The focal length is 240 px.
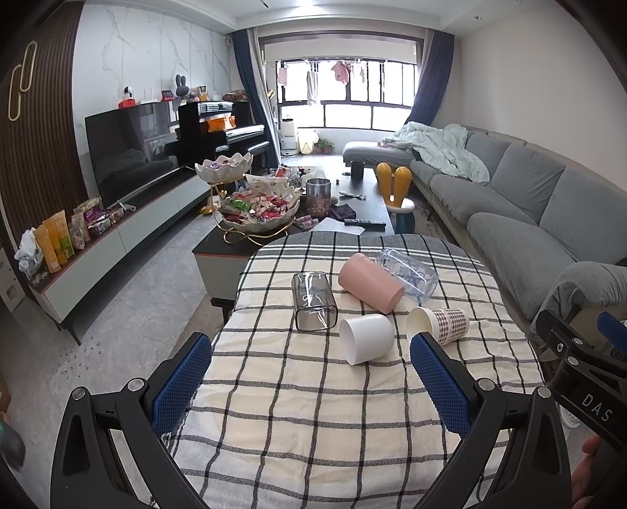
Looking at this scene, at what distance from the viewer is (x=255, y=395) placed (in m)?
0.291

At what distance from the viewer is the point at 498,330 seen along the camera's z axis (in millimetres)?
346

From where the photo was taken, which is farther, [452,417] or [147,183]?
[147,183]

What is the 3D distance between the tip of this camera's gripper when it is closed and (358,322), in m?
0.199

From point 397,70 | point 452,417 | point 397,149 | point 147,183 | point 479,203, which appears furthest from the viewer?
point 397,70

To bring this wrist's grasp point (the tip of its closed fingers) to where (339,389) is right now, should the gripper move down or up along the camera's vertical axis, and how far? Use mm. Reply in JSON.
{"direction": "down", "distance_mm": 134}

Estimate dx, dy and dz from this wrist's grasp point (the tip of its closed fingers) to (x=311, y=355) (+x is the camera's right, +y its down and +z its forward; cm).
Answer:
(0.1, 10.0, 21.6)

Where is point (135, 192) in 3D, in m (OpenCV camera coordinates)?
(-1.418, -0.602, 1.510)

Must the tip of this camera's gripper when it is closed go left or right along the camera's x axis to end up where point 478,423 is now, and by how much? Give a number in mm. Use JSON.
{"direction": "right", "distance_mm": 48}

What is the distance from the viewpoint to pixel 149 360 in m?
0.834

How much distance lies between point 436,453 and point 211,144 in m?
2.627

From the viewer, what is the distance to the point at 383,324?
12.44 inches

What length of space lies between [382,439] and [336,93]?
487.5 cm

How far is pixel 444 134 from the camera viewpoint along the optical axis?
2.071 metres

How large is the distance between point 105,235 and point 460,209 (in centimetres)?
207.8

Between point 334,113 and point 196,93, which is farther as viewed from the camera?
point 334,113

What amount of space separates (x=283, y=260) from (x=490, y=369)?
480 millimetres

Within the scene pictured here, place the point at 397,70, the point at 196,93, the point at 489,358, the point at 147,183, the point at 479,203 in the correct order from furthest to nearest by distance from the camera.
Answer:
the point at 397,70 > the point at 196,93 > the point at 147,183 > the point at 479,203 > the point at 489,358

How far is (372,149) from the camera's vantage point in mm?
2354

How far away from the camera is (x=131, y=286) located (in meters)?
1.238

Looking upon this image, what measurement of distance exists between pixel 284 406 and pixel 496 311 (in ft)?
1.455

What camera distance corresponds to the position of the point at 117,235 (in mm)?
1128

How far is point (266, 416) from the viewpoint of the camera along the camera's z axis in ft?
0.872

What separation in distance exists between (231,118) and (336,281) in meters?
2.476

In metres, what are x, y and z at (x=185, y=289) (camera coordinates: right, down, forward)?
(-0.706, 0.132, 1.229)

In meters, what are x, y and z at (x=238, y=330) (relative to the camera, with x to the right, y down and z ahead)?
(-0.123, 0.109, 0.386)

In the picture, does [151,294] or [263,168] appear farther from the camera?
[263,168]
